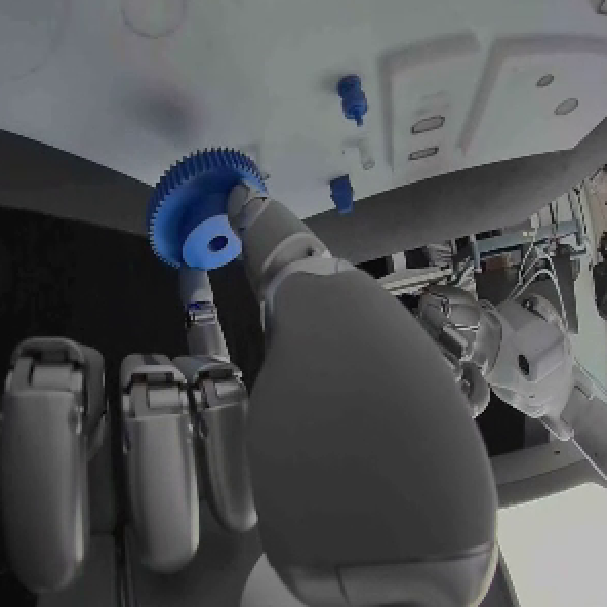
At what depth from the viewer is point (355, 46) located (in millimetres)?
110

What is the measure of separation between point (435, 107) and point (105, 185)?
0.733 feet

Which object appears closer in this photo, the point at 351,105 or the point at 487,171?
the point at 351,105

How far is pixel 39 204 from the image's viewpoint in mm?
137

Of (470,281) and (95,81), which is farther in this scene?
(470,281)

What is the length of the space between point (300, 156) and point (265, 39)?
0.097m

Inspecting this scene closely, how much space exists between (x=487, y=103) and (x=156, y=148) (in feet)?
0.687

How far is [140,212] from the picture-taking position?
20.7 centimetres

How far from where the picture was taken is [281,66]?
0.114 meters

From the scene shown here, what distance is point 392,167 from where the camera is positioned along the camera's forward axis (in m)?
0.226

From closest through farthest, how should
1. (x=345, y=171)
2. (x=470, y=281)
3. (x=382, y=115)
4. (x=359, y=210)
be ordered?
1. (x=382, y=115)
2. (x=345, y=171)
3. (x=359, y=210)
4. (x=470, y=281)

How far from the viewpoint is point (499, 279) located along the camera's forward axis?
1.167 meters

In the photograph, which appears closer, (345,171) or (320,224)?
(345,171)

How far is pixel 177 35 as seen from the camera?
8.3 centimetres

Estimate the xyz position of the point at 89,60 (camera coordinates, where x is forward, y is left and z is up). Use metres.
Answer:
(0.072, 0.081, 0.080)

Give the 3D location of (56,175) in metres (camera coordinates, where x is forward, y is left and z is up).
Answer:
(0.123, 0.153, 0.070)

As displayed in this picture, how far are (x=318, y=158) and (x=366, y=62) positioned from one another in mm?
85

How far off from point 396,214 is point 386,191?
0.281ft

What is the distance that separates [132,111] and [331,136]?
0.407 ft

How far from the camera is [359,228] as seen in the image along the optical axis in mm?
414

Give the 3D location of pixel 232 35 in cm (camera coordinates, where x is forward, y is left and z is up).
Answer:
(9.2, 2.6, 8.9)

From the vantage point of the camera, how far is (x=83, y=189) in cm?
14.9

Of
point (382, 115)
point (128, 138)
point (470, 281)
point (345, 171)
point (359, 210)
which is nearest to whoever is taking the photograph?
point (128, 138)
